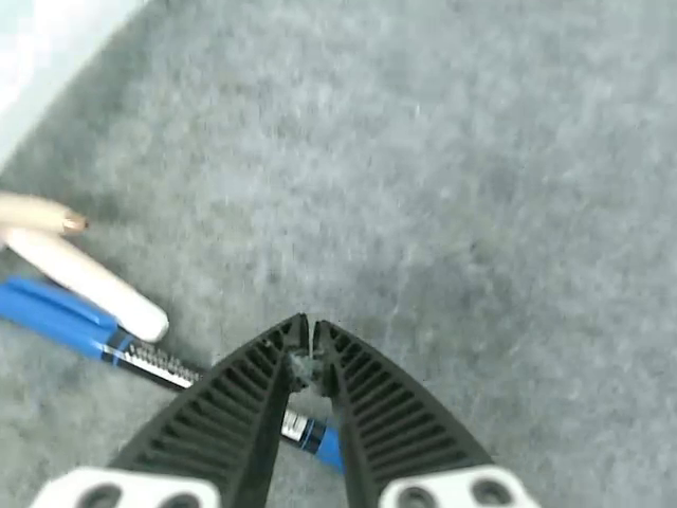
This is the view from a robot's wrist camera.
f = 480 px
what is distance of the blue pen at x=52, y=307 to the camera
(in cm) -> 15.9
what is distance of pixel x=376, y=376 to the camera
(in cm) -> 10.7
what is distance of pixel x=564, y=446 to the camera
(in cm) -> 17.2
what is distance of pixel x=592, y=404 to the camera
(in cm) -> 17.7
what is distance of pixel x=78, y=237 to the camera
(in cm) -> 17.5
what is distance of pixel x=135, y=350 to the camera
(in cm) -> 16.0
